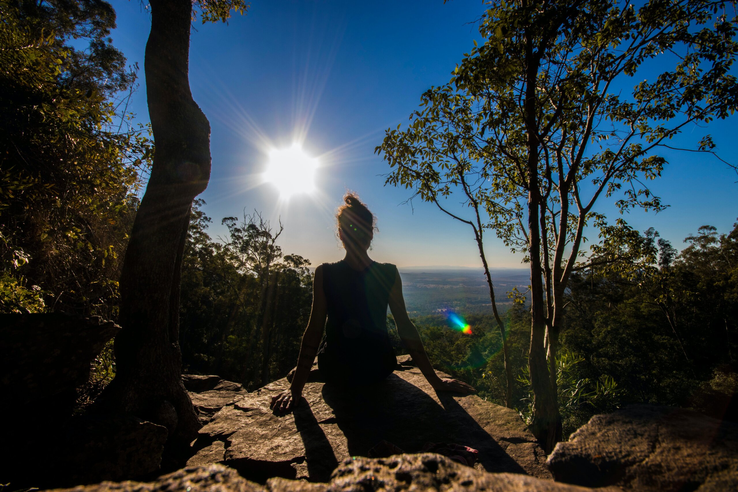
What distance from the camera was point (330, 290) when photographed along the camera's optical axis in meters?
2.23

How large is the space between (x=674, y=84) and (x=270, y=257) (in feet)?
62.7

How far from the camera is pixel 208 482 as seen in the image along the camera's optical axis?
2.06 feet

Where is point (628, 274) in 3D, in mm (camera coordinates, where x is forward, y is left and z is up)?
(5598, -5480, -609)

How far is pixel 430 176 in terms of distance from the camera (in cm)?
519

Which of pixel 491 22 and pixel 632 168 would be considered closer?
pixel 491 22

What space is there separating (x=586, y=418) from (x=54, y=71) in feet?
59.3

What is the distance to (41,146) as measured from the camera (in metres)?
3.42

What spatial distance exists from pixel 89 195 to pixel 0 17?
2.28 metres

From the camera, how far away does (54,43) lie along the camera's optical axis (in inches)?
174

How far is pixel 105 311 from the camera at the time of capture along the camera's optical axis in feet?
14.5

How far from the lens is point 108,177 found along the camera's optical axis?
13.5 feet

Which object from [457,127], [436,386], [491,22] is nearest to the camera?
[436,386]

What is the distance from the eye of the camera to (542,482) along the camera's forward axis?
1.76ft

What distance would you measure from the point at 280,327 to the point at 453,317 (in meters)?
48.8

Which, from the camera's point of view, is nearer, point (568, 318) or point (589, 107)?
point (589, 107)

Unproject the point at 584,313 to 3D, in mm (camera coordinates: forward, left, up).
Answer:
(29484, -24017, -7508)

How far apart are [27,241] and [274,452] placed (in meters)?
4.56

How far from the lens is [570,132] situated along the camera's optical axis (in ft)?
10.9

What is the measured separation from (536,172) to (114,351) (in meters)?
5.33

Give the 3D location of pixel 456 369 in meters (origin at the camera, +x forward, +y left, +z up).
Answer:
(28.45, -9.43, -13.25)

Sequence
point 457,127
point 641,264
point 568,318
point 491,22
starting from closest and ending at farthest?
point 491,22, point 457,127, point 641,264, point 568,318

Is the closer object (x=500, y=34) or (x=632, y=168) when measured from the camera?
(x=500, y=34)
